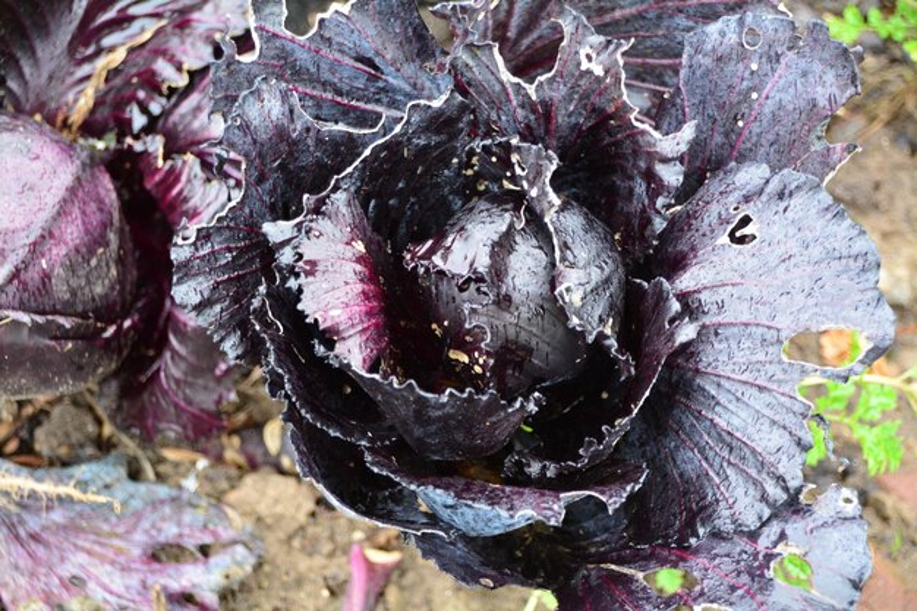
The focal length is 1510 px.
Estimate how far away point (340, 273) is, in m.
0.662
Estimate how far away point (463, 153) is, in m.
0.727
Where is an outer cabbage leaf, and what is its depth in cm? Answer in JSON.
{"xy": [737, 349], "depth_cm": 68.4}
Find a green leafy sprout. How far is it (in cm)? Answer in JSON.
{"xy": [862, 413], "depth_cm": 87.7}
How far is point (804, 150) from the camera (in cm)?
73.2
